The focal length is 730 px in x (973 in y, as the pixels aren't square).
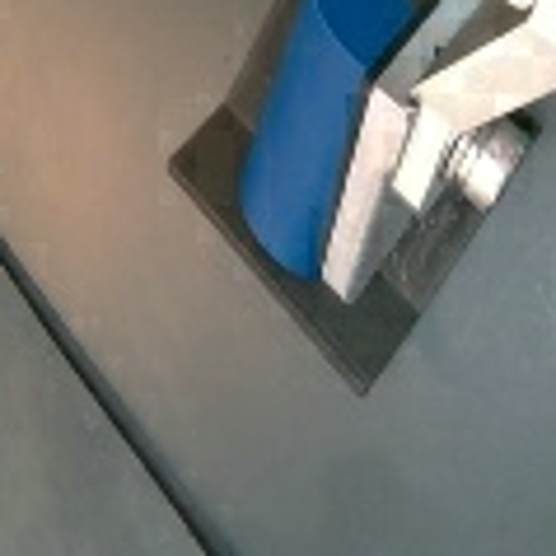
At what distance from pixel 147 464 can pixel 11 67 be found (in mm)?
193

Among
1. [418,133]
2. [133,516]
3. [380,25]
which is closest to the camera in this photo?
[418,133]

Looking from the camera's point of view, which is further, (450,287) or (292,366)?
(292,366)

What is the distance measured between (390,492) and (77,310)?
0.614ft

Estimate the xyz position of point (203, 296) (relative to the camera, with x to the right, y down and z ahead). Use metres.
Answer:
(-0.040, 0.007, 0.386)

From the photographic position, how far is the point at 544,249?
1.070 feet

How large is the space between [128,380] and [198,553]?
0.080 m

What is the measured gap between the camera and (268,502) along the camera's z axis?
0.387 meters

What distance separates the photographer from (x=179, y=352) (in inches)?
15.60

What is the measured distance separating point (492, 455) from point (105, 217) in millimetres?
215

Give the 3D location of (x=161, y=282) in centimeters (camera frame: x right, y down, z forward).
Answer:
(-6.4, 0.2, 39.5)

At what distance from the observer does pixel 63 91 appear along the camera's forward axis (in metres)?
0.403

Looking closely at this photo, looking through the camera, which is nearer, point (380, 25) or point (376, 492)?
point (380, 25)

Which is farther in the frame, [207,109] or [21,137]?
[21,137]

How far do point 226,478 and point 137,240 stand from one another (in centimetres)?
10.7

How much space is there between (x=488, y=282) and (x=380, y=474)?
0.085 meters

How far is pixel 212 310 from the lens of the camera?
38.6cm

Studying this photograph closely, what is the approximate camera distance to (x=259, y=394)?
382mm

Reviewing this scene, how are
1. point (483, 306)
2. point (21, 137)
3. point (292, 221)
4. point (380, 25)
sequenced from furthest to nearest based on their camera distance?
point (21, 137)
point (483, 306)
point (292, 221)
point (380, 25)

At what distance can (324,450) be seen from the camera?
37.3 centimetres

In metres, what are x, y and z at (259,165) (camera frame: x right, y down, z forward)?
(-0.008, -0.036, 0.311)

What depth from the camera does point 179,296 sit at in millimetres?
392

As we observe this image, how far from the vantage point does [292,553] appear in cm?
38.7
